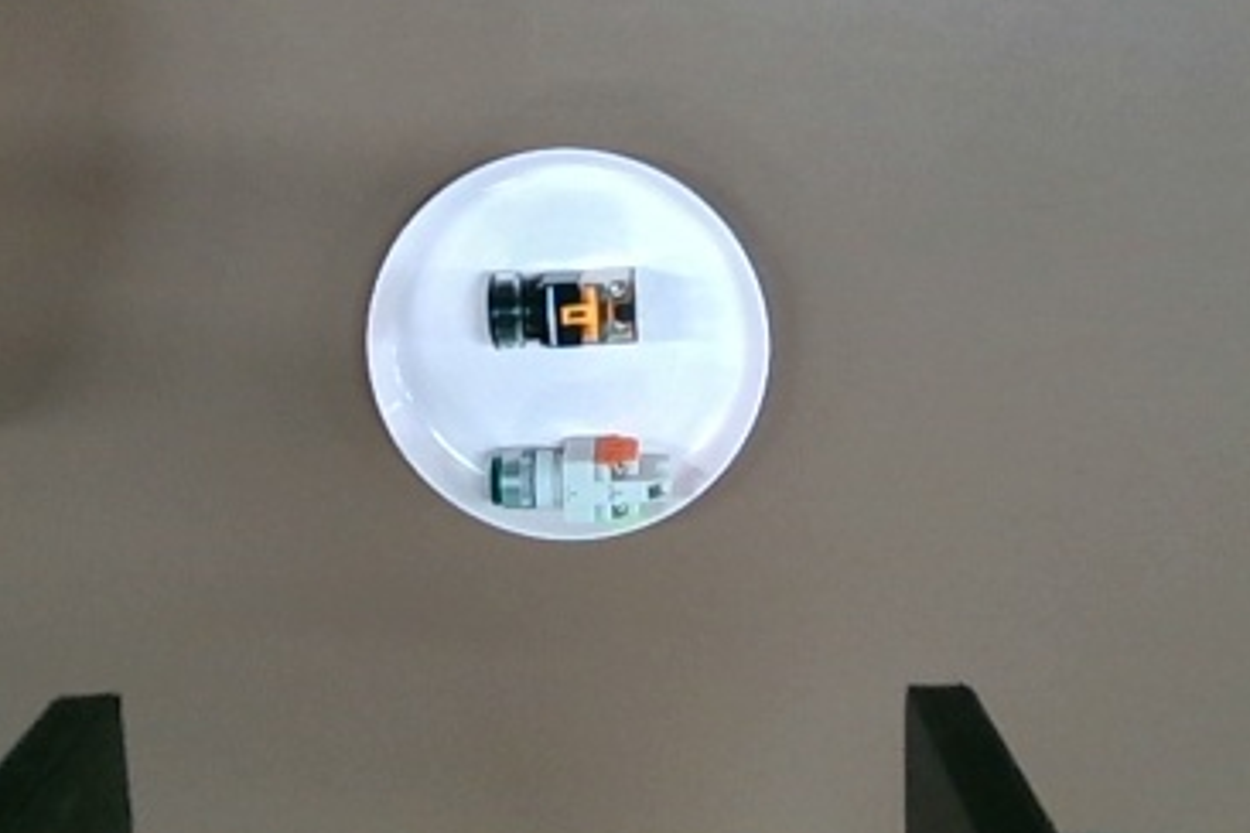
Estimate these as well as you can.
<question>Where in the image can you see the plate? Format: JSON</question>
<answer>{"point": [421, 380]}</answer>
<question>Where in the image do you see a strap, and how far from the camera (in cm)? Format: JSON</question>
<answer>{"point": null, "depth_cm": null}</answer>
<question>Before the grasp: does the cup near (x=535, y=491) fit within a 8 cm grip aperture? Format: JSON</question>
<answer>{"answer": null}</answer>
